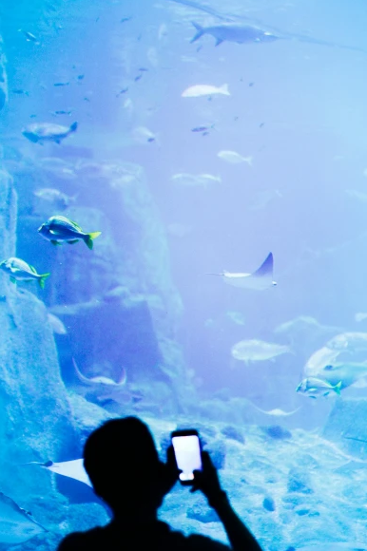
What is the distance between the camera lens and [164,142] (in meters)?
21.7

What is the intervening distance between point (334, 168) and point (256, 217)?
7811mm

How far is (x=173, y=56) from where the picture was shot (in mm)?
18339

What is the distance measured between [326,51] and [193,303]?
1202 centimetres

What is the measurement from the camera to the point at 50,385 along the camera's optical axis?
326 inches

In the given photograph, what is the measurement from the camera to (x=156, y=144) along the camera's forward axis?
69.4 feet

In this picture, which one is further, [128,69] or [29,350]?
[128,69]

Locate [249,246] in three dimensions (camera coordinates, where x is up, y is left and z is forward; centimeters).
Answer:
(139, -319, 2224)

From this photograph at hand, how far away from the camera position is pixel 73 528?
6.38m

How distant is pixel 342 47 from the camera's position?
724 inches

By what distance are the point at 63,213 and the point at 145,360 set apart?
14.1 feet

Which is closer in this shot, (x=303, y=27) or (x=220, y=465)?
(x=220, y=465)

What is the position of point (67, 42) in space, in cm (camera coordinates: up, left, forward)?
(866, 428, 1739)

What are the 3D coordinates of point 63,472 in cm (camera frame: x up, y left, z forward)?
(-189, 115, 444)

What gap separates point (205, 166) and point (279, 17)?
8124 mm

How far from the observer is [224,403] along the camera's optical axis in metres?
13.8

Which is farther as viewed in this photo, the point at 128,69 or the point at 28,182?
the point at 128,69

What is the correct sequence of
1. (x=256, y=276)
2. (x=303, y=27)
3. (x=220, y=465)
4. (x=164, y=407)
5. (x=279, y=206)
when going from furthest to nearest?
(x=279, y=206) > (x=303, y=27) > (x=164, y=407) > (x=220, y=465) > (x=256, y=276)

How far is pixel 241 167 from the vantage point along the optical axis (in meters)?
24.6

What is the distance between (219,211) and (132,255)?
10.5 metres

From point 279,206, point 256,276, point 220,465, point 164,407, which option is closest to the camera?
point 256,276

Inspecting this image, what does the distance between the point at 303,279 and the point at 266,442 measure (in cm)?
1209

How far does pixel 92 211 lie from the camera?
1250 centimetres
